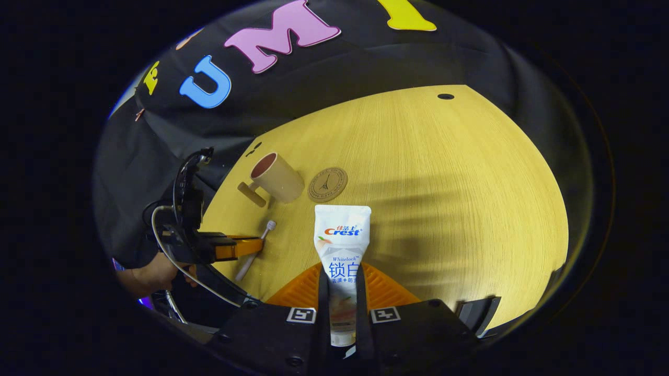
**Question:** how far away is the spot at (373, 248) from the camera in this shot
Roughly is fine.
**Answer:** ~0.21 m

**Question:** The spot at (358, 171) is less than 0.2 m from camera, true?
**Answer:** no

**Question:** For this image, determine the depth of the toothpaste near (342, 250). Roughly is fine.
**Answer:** ~0.13 m

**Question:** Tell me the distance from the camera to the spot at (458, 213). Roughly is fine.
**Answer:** ~0.17 m

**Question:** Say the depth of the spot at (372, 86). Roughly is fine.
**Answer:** ~0.48 m

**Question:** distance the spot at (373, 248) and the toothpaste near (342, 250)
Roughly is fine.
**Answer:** ~0.10 m

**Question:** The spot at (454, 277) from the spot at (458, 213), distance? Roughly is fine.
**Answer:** ~0.09 m

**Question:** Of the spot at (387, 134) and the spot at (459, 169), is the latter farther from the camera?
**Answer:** no

